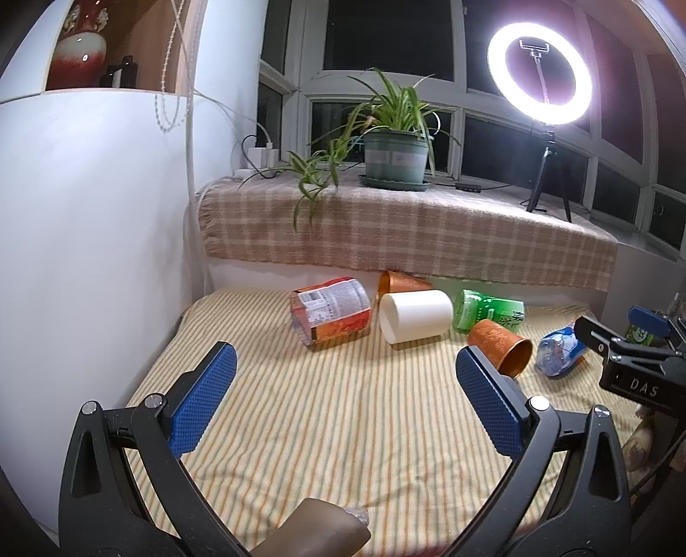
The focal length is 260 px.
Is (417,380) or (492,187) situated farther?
(492,187)

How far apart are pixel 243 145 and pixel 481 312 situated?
62.0 centimetres

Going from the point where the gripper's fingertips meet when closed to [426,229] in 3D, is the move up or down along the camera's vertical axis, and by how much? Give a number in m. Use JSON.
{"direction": "up", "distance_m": 0.106}

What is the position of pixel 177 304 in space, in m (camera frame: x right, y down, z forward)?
(-0.318, 0.062, 0.430)

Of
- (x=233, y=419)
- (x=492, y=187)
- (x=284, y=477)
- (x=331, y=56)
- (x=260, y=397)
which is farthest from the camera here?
(x=492, y=187)

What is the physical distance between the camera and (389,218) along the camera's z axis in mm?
419

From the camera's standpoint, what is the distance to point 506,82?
378mm

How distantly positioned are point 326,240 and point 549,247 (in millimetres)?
433

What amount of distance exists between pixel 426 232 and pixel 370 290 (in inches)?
5.70

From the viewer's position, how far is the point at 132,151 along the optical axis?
0.266 meters

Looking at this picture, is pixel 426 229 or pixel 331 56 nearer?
pixel 426 229

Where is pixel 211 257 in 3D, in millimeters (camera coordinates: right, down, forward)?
(-264, -29, 481)

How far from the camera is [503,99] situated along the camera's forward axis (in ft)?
2.803

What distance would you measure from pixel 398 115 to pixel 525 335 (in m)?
0.476

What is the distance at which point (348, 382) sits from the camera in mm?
310

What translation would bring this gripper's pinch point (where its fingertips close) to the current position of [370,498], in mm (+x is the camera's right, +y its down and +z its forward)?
(24, 168, 40)

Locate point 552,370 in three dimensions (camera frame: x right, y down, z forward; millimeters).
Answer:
(309, 145, 279)

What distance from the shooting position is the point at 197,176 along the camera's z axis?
43.6cm

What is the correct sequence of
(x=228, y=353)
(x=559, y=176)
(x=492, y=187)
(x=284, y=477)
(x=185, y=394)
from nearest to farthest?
1. (x=185, y=394)
2. (x=228, y=353)
3. (x=284, y=477)
4. (x=559, y=176)
5. (x=492, y=187)

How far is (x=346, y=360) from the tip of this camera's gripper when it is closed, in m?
0.231

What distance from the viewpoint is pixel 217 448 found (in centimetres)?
20.3

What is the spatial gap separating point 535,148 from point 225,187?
4.481ft

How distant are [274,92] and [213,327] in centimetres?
93.0

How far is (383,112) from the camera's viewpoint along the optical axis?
0.435m

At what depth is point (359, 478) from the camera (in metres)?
0.191

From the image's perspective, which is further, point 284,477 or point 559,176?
point 559,176

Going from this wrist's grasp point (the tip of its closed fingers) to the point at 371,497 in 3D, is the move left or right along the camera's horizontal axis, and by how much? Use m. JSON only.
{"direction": "right", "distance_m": 0.025}
